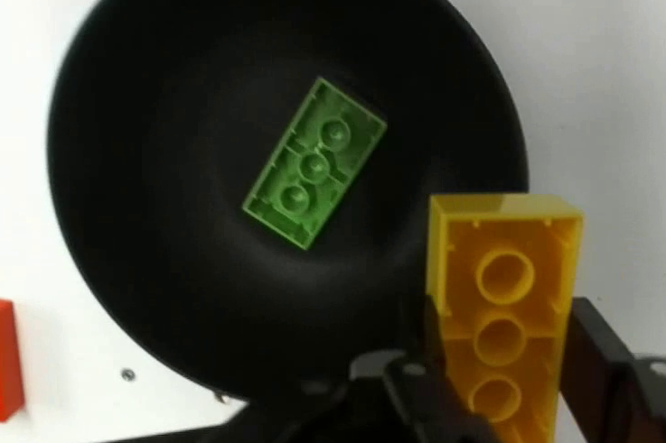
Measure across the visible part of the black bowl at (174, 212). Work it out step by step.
Physical size ≈ 17.2 cm
Edge pixels: (51, 189), (527, 189)
Size in pixels = 527 - 51 = 476 px
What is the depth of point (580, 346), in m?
0.157
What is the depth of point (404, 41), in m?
0.244
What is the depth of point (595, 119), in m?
0.278
